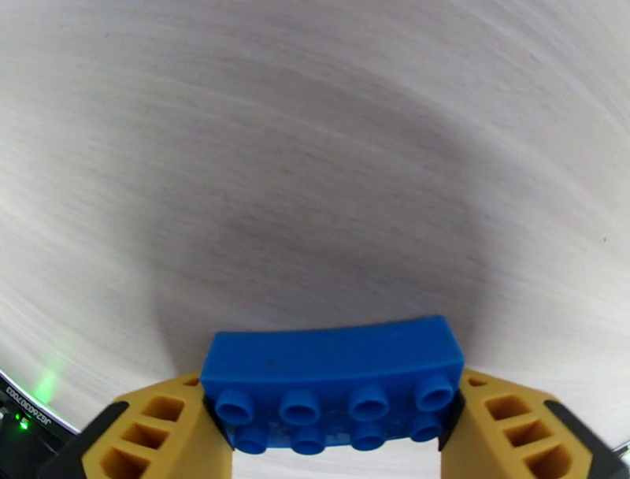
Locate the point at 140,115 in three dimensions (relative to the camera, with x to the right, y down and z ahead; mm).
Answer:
(-42, -27, 63)

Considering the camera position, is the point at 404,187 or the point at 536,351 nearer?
the point at 404,187

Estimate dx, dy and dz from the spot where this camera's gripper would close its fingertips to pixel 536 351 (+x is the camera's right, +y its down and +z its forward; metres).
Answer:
(0.074, -0.006, 0.004)

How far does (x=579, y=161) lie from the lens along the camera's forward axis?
71 millimetres

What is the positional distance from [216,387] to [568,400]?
0.163 m

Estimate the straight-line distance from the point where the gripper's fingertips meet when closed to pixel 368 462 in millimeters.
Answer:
52

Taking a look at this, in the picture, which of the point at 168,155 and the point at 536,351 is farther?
the point at 536,351

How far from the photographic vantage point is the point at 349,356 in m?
0.073

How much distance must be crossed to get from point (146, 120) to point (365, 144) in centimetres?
4.9

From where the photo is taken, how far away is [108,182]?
6.7 cm

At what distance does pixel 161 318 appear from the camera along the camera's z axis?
81 millimetres

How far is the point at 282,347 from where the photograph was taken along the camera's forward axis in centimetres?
7.8

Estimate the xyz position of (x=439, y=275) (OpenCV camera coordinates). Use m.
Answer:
(0.029, 0.011, 0.080)

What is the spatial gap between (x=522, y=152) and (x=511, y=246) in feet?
0.083

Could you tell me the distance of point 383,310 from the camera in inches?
3.26

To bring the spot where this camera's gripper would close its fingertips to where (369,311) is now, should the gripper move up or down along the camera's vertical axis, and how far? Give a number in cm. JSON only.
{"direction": "up", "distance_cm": 2.8}

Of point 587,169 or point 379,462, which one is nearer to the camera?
point 587,169

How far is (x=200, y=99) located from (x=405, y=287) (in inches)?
2.58

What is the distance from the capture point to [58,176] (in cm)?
6.5

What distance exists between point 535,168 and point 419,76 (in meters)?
0.039

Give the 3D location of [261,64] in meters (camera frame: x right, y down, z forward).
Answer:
(-0.013, -0.035, 0.061)

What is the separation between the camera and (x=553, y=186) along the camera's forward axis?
0.241 ft

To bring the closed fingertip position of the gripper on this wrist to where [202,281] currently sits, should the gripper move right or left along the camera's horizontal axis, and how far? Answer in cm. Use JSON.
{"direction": "left", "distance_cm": 3.2}

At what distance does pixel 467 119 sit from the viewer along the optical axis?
67mm

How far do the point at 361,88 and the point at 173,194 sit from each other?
0.047 m
